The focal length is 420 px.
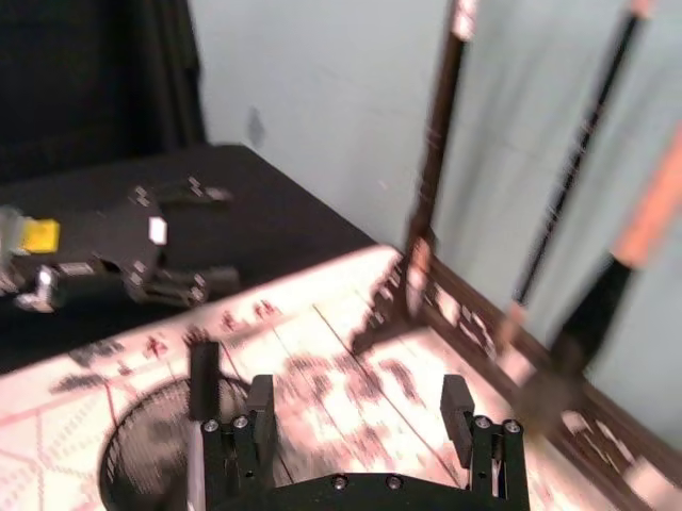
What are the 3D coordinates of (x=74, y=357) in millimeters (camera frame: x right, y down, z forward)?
(-250, 96, 393)

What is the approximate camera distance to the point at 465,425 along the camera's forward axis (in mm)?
139

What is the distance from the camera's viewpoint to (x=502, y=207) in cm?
39.4

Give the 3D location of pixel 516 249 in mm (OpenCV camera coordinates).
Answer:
(168, -6, 395)

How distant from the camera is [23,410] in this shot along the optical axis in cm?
34.5

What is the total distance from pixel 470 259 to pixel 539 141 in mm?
143

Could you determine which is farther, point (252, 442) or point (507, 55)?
point (507, 55)

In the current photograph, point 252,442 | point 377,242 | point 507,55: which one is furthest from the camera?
point 377,242

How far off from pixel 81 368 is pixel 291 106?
1.594 feet

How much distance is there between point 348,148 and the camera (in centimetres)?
57.9

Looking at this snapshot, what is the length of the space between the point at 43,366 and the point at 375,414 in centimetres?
30.7

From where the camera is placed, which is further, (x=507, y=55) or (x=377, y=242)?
(x=377, y=242)

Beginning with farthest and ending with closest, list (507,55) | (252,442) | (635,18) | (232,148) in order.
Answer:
(232,148) → (507,55) → (635,18) → (252,442)

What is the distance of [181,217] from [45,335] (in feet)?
0.829

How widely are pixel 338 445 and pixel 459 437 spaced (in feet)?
0.691

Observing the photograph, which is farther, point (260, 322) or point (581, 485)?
point (260, 322)

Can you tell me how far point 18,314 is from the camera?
437 millimetres

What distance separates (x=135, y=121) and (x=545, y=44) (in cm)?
84.4

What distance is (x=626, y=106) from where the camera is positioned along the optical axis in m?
0.288

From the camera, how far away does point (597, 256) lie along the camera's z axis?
333mm

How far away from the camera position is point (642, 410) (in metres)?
0.336

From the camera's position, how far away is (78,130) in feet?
2.750

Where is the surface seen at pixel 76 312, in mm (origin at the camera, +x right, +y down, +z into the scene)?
(-278, 60, 441)
